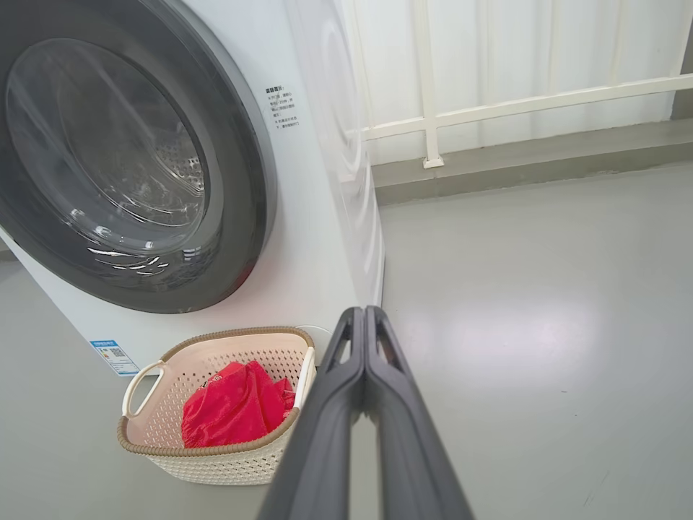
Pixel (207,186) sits 0.455 meters from the camera.
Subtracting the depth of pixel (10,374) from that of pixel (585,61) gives 0.199 meters.
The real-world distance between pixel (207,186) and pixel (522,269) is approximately 0.692 meters.
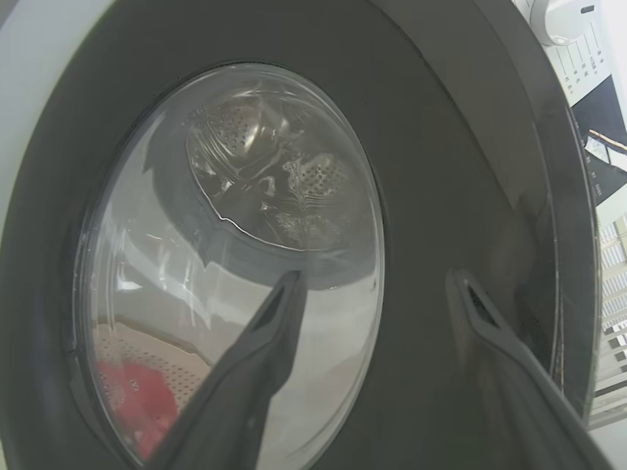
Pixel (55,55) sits 0.367 meters from the camera.
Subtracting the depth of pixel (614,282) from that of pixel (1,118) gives -1.157 meters.
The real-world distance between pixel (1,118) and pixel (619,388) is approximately 2.938 meters.
